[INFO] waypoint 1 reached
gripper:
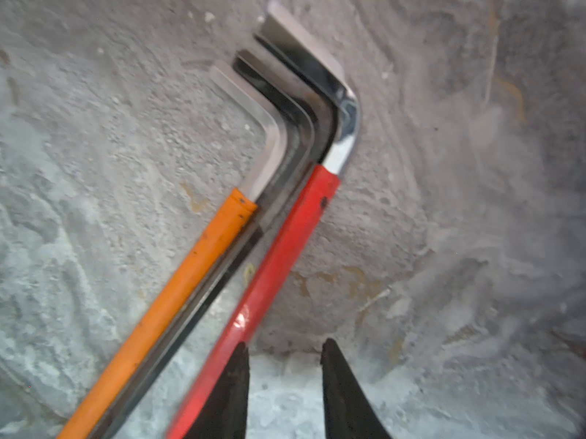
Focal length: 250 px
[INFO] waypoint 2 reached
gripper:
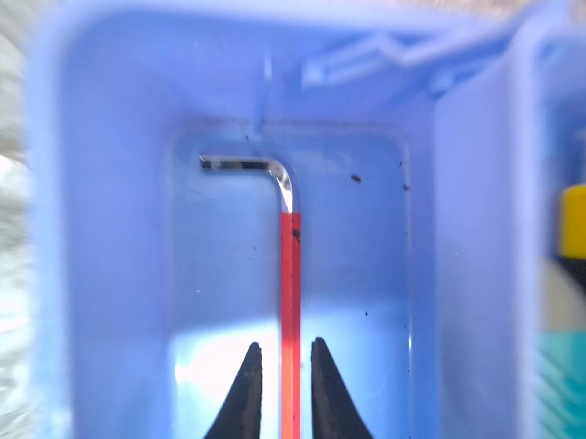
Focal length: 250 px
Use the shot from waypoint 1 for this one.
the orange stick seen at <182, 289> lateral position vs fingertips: Left 0.04 m.
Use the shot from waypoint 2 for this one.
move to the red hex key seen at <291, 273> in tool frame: Right 0.01 m / up 0.00 m / forward 0.04 m.
